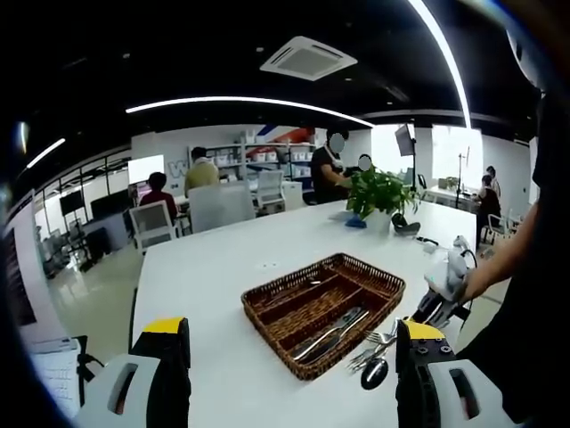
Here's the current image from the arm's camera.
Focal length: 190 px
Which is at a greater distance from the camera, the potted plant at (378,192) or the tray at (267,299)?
The potted plant.
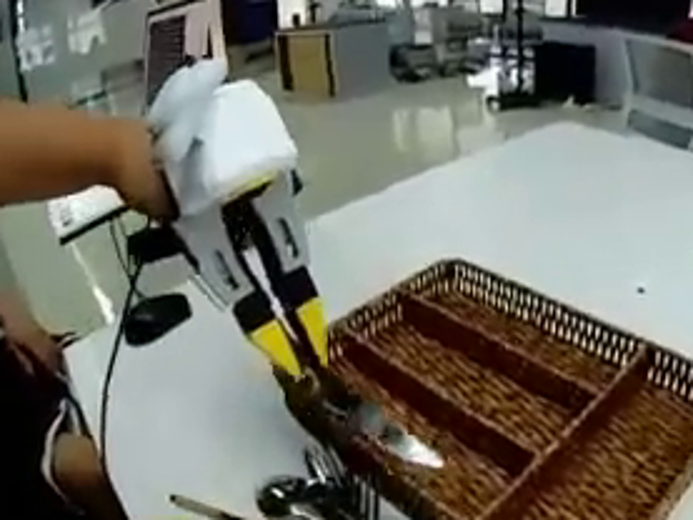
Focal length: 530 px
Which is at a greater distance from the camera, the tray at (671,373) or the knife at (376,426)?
The tray.
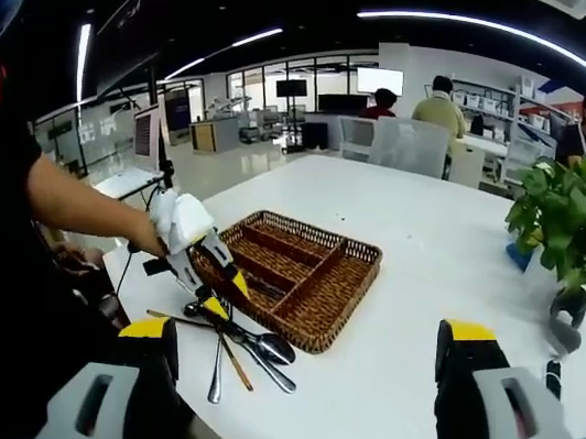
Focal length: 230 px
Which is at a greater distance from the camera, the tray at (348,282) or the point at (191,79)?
The point at (191,79).
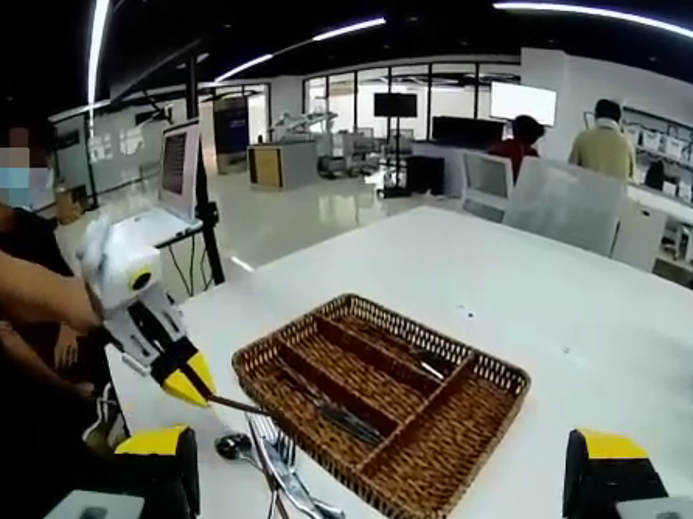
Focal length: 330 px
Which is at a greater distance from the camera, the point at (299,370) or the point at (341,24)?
The point at (341,24).
